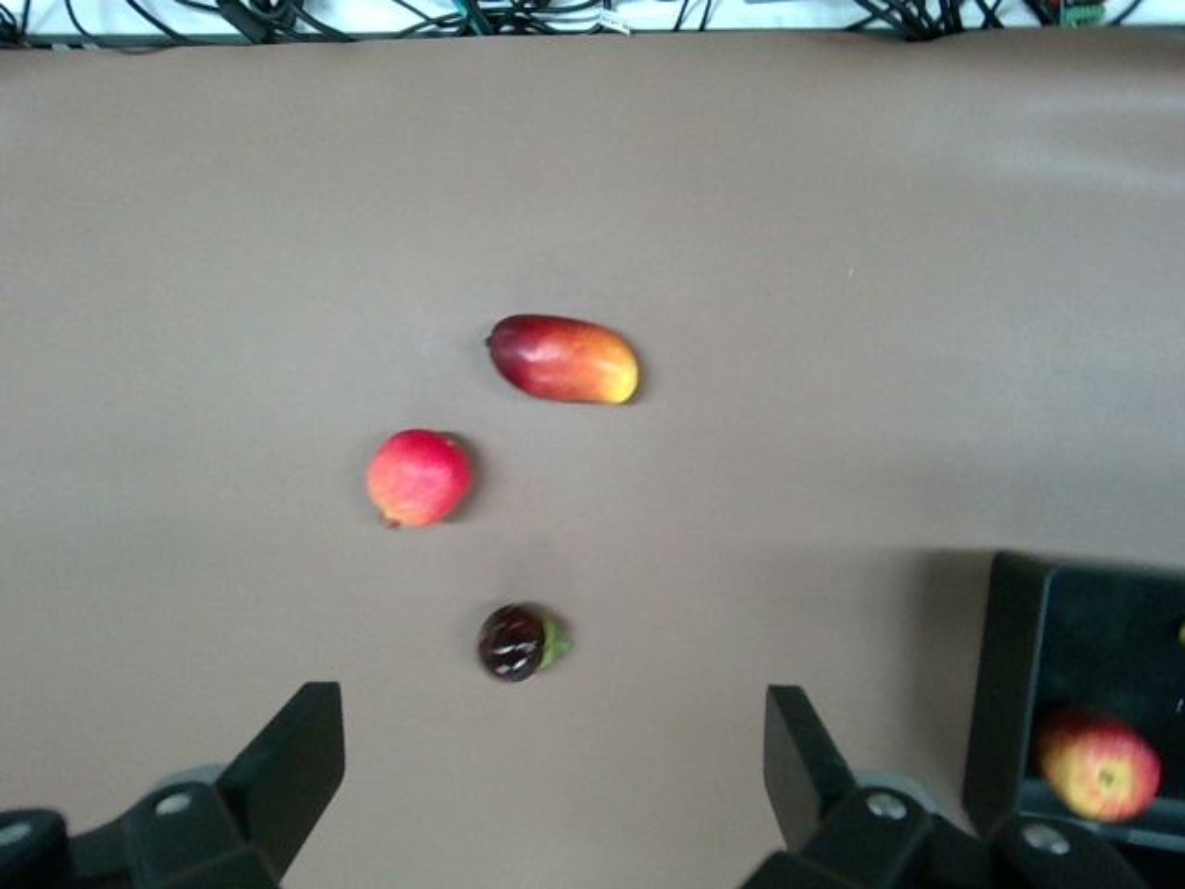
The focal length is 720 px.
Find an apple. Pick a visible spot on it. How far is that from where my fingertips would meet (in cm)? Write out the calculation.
Where the fingertips would meet: at (553, 723), depth ≈ 16.4 cm
Apple: at (1102, 763), depth ≈ 50.0 cm
Forward = object depth − fingertip depth = 50.0 − 16.4 = 33.6 cm
Right of the fingertips ≈ 36.5 cm
Down from the fingertips ≈ 15.7 cm
Straight-line distance = √(forward² + right² + down²) = √(33.6² + 36.5² + 15.7²) = 52.0 cm
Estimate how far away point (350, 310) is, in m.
0.63
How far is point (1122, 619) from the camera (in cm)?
56.2
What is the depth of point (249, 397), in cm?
64.6
